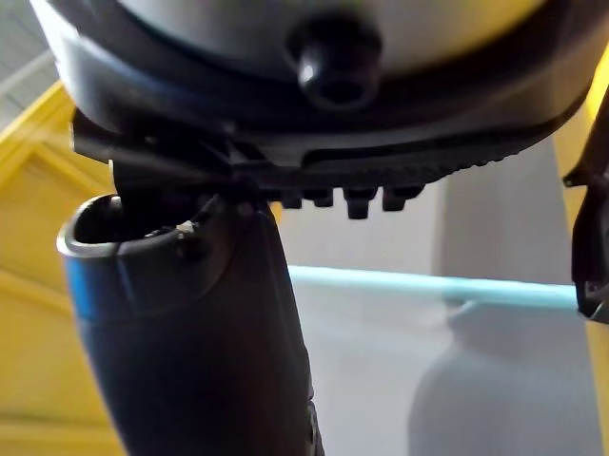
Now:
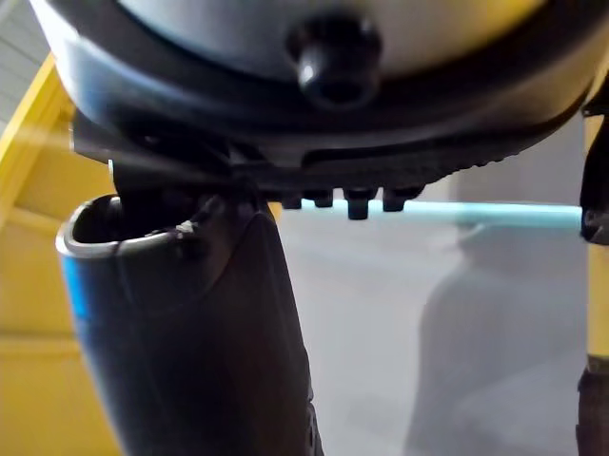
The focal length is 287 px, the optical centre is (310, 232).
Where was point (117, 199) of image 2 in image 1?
on the gripper
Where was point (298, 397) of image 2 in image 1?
on the gripper
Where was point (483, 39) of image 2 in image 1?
on the gripper
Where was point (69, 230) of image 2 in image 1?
on the gripper
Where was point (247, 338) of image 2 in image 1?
on the gripper
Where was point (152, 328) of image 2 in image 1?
on the gripper
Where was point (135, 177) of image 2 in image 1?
on the gripper
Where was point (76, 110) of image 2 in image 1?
on the gripper
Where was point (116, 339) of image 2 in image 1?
on the gripper
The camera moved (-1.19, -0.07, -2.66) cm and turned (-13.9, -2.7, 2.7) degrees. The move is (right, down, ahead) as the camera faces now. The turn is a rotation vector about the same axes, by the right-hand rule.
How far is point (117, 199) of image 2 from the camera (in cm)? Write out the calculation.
Same point in image 1: it moves with the camera, so can't triangulate
Estimated depth ≈ 7.2 cm
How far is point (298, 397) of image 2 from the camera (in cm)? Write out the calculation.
Same point in image 1: it moves with the camera, so can't triangulate
Estimated depth ≈ 9.3 cm
